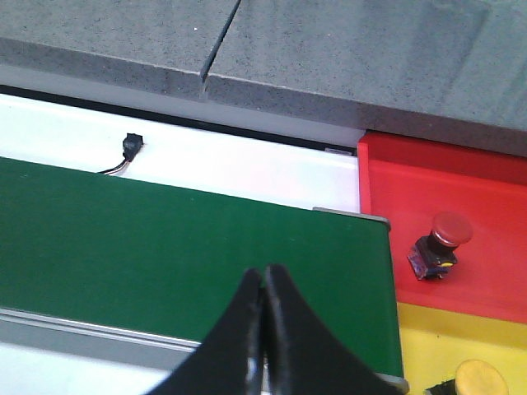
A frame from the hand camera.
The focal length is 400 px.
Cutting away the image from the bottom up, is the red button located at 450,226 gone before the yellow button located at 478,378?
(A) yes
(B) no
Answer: B
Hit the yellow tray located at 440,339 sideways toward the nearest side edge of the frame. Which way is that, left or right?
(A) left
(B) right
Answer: B
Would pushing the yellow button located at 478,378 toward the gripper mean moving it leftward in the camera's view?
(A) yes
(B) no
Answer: A
